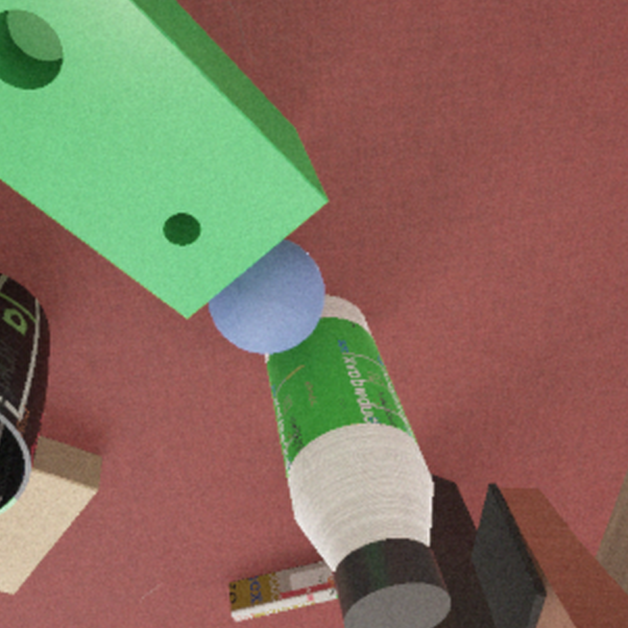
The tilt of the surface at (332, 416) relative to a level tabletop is 90°.
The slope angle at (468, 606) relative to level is 90°.
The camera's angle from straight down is 39°.
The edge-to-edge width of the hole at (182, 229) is 0.01m.
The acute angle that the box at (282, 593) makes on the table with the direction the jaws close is 13°.
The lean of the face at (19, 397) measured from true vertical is 1°.
